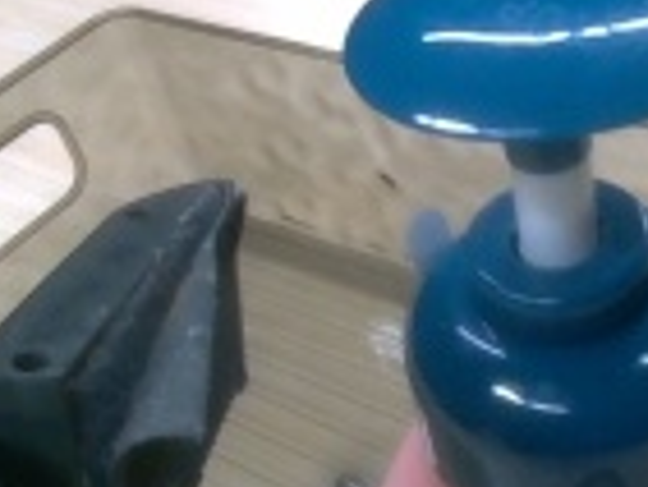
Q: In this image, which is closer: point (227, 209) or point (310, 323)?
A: point (227, 209)
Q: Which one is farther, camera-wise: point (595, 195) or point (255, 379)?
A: point (255, 379)
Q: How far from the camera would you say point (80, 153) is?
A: 32.4 centimetres
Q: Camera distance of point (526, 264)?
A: 10.1 centimetres
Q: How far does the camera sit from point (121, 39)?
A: 31.9 centimetres
